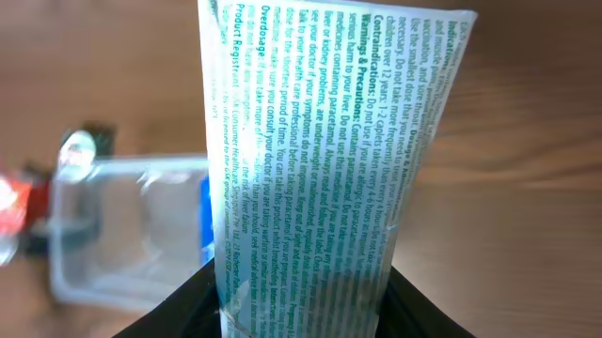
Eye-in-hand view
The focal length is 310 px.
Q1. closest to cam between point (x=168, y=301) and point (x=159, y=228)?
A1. Point (x=168, y=301)

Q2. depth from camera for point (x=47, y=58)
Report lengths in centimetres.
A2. 45.1 centimeters

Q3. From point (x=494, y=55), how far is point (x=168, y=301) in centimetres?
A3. 31.4 centimeters

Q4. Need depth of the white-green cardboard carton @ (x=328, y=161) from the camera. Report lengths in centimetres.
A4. 6.2 centimeters

